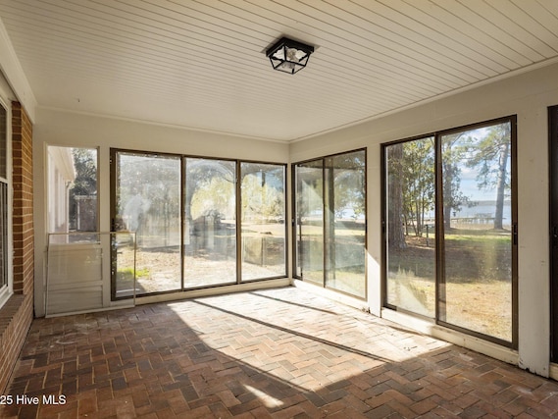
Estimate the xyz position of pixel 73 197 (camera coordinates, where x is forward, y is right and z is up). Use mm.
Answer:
(4682, -2849, 163)

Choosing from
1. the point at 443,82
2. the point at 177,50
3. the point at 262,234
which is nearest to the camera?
the point at 177,50

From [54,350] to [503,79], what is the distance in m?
5.12

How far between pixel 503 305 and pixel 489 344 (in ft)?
1.36

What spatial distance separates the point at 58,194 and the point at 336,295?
440 centimetres

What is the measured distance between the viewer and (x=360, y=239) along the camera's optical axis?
4.82 m

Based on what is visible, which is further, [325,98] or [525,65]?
[325,98]

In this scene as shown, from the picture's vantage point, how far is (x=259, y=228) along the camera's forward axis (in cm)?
605

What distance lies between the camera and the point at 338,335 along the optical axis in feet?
12.2

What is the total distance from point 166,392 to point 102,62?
2789 mm

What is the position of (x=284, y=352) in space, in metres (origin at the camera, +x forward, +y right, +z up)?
(3.27, 0.06, -1.42)

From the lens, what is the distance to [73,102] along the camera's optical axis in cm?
410

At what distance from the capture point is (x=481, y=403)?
239cm

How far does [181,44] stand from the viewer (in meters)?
2.58

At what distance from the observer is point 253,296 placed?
5.37 metres

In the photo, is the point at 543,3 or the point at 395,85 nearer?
the point at 543,3

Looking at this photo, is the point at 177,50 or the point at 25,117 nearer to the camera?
the point at 177,50

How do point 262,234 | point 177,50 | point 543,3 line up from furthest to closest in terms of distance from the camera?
point 262,234 > point 177,50 > point 543,3

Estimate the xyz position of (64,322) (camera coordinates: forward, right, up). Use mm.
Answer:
(4175, -2647, -1394)

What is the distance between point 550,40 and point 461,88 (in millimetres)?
986

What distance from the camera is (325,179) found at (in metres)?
5.50

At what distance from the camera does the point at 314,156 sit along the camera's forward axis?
18.5 ft

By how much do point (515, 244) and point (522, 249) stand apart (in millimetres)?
85
